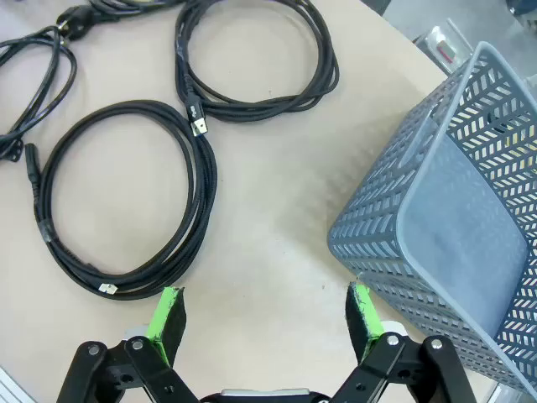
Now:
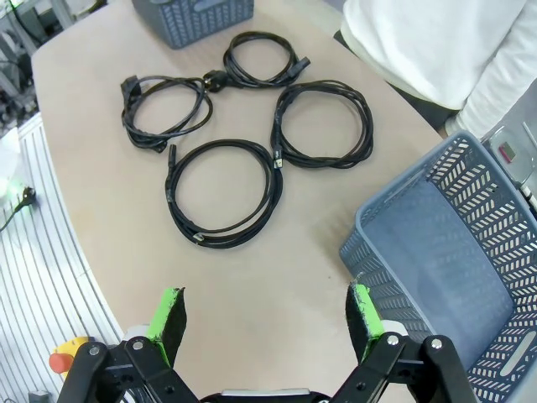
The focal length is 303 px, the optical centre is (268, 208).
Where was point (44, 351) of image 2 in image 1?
out of view
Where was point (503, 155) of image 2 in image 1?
[442, 55]
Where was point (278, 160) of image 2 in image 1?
[199, 122]
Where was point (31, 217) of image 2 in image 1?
out of view
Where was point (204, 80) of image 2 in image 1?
[58, 25]
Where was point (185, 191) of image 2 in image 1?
[65, 212]
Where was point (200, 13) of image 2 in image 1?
out of view
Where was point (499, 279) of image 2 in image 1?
[512, 221]
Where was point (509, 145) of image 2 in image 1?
[447, 44]
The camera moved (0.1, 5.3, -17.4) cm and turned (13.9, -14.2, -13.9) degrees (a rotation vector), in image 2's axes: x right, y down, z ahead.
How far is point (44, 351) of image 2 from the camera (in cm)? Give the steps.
In image 1: out of view, so can't triangulate
Estimated depth ≈ 46.0 cm
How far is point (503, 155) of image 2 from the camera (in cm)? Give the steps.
In image 1: (442, 55)
Lens distortion: too large to triangulate
Estimated depth ≈ 101.4 cm
